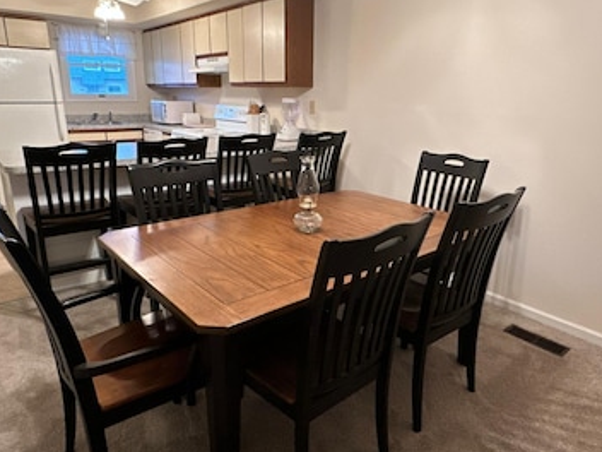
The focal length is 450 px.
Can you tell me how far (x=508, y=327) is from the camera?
2.57m

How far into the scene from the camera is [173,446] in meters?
1.76

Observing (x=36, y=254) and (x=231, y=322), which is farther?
(x=36, y=254)

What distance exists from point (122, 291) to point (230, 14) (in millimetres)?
3219

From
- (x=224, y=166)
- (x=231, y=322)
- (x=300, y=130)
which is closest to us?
(x=231, y=322)

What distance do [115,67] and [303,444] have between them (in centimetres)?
603

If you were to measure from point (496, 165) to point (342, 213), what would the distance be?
3.76 ft

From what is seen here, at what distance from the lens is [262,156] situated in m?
2.53

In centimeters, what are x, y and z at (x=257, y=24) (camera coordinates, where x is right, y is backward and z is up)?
(-37, -388, 177)

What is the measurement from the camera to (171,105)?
564 centimetres

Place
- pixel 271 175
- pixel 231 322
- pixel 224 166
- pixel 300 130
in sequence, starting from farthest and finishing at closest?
pixel 300 130, pixel 224 166, pixel 271 175, pixel 231 322

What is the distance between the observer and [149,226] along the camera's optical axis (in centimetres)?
200

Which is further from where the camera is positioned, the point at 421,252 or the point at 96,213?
the point at 96,213

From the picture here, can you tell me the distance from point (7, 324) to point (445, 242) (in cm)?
250

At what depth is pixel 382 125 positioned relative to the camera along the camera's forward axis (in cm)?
336

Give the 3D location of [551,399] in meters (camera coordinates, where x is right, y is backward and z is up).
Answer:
(1.14, -1.97, -0.78)

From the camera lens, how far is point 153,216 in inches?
89.4

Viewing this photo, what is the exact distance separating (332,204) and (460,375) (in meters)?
1.07

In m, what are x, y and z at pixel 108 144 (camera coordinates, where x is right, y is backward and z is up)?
(-1.11, -2.64, 0.48)

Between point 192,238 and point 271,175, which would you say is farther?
point 271,175

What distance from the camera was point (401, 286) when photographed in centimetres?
143

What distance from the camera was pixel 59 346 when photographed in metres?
1.30

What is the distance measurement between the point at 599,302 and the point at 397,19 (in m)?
2.21
